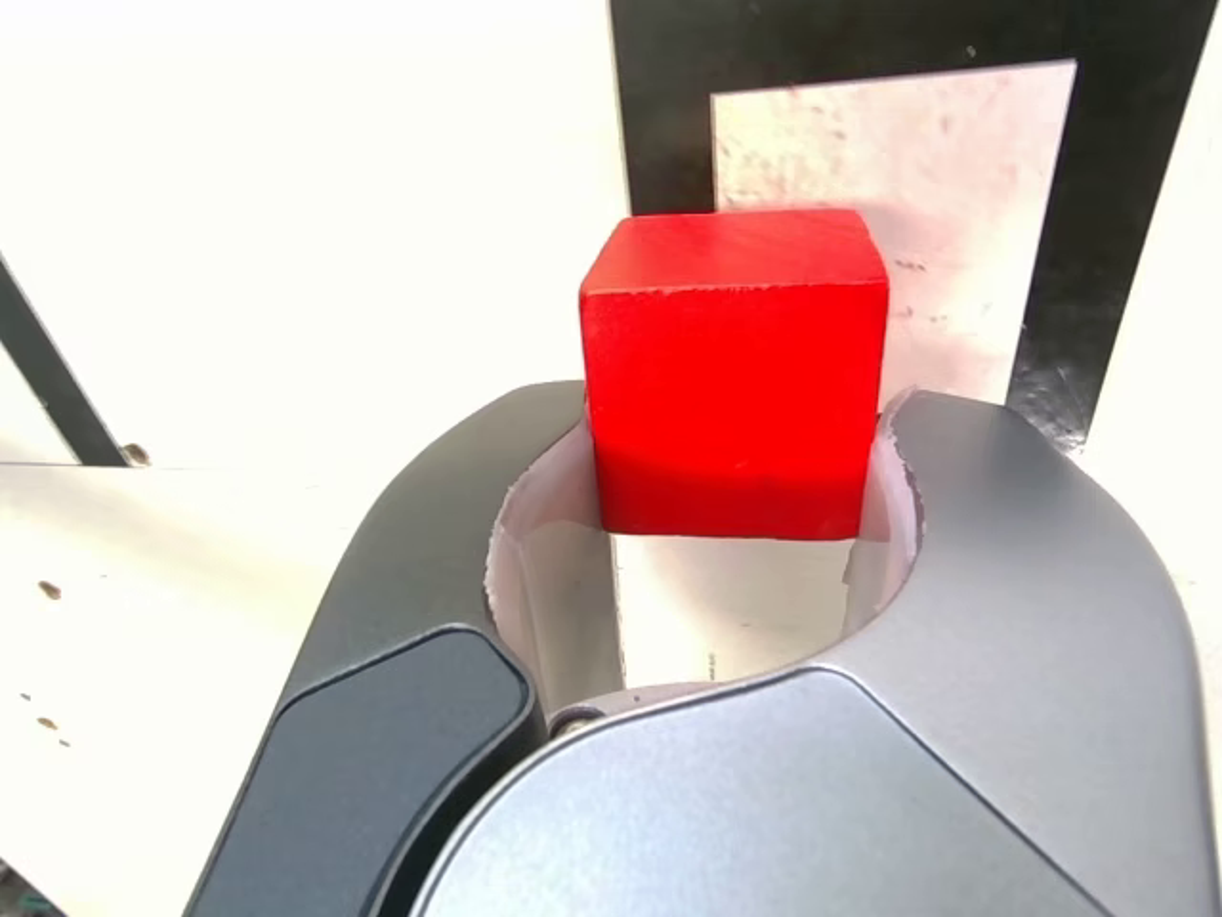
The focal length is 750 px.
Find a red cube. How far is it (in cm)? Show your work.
Location: (736, 325)
Opposite edges: (587, 375), (879, 375)
Span in pixels = 879 − 587 = 292 px
Physical span ≈ 3.9 cm
Depth = focal length × physical span ÷ span in pixels = 750 × 3.9 ÷ 292 = 10.0 cm
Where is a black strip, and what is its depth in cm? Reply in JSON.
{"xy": [27, 342], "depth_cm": 21.2}
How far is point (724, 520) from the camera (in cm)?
11.1
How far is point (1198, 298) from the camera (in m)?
0.143
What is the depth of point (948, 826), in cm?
5.1
